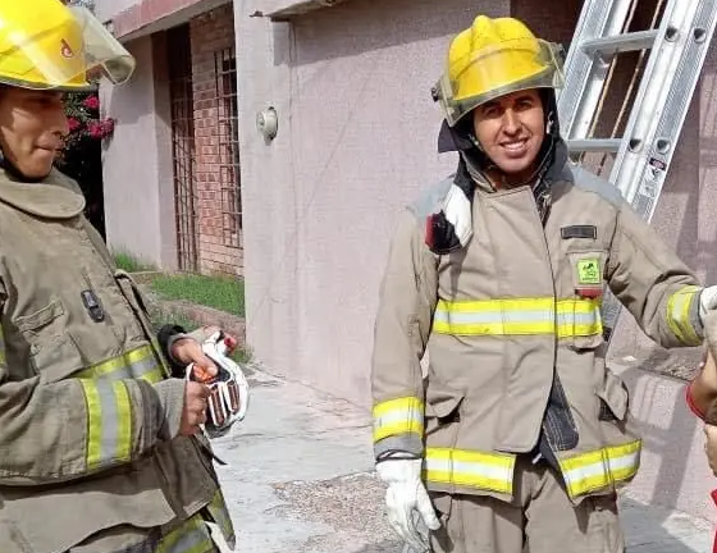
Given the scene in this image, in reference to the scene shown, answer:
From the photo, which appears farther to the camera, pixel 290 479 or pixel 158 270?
pixel 158 270

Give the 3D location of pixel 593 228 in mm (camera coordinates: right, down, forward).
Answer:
(547, -112, 2659)

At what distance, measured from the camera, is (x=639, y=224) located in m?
2.73

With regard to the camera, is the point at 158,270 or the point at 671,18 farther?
the point at 158,270

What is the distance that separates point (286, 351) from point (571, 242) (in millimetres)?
6035

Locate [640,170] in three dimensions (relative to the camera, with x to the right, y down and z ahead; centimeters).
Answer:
(86, -32, 349)

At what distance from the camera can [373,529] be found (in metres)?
5.07

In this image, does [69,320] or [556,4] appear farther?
[556,4]

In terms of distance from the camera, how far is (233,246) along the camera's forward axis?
11774mm

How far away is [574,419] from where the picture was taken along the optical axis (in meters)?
2.59

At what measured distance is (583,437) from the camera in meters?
2.59

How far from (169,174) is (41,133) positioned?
36.6 ft

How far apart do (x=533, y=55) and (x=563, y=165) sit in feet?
0.94

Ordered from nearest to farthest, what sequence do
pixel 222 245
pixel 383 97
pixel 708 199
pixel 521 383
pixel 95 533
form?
pixel 95 533
pixel 521 383
pixel 708 199
pixel 383 97
pixel 222 245

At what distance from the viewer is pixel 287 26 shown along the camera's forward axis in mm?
8229

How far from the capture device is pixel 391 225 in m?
6.99

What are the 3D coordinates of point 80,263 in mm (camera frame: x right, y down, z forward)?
(-497, -22, 2091)

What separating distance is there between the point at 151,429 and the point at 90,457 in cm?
12

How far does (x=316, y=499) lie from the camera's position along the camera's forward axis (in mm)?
5549

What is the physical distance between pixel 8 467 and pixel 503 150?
4.31ft

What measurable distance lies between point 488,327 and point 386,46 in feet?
14.9

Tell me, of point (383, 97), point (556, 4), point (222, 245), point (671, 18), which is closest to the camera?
point (671, 18)

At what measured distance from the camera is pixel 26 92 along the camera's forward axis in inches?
81.4
